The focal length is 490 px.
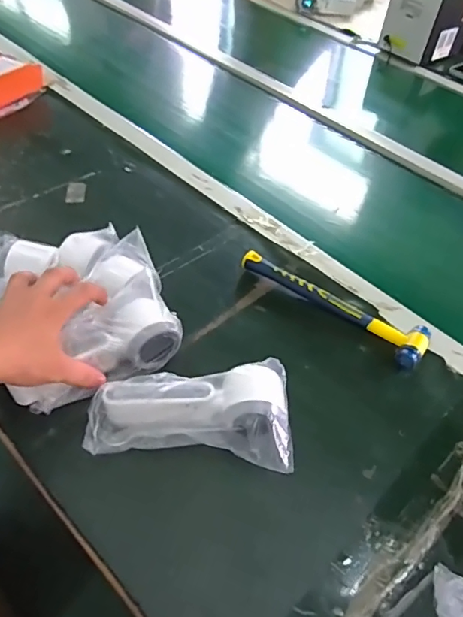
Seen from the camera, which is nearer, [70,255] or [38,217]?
[70,255]

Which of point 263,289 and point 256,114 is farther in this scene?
point 256,114

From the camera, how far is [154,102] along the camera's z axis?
2242mm

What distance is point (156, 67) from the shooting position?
7.100 feet

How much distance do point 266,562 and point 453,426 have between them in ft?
0.79

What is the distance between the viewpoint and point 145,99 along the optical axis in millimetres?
2240

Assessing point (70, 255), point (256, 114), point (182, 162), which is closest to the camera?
point (70, 255)

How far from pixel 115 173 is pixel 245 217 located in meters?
0.22

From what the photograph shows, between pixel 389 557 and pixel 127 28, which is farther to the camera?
pixel 127 28

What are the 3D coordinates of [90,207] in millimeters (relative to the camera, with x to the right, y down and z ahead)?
(-201, -143, 717)

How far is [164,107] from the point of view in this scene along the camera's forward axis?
221.3 centimetres

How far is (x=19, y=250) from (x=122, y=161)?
0.973 ft

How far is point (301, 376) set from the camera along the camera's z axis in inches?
21.12

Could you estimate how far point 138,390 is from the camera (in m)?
0.45

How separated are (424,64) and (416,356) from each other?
35.14 inches

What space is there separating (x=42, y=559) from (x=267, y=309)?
0.79m

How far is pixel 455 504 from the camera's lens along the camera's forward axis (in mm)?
434

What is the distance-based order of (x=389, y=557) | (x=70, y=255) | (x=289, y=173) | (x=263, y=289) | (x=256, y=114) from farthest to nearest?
(x=289, y=173) > (x=256, y=114) > (x=263, y=289) > (x=70, y=255) > (x=389, y=557)

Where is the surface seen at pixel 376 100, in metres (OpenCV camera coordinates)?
(0.367, -0.523, 1.245)

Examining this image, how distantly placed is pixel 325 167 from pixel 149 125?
39.97 inches

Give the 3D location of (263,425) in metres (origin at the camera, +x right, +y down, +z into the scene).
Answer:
(0.029, 0.106, 0.433)

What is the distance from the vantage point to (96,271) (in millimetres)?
545

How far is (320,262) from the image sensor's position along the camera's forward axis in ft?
2.14
